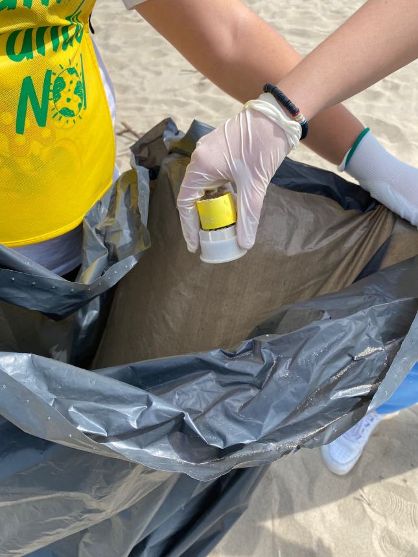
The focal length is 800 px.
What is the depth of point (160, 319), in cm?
102.3
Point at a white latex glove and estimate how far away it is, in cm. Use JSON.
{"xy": [238, 166], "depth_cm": 81.2}
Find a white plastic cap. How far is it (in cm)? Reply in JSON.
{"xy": [220, 245], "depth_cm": 81.1}
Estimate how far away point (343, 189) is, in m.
0.95
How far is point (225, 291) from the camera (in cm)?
99.4
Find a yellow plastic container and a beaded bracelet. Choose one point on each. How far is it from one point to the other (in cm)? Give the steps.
Yellow plastic container: pixel (218, 229), depth ~ 80.6 cm
Beaded bracelet: pixel (288, 107), depth ~ 78.7 cm
Offset across the image ~ 13.7 cm
Depth offset = 80.6 - 78.7 = 1.9 cm
Distance = sqrt(offset across the image**2 + depth offset**2) = sqrt(13.7**2 + 1.9**2) = 13.8 cm
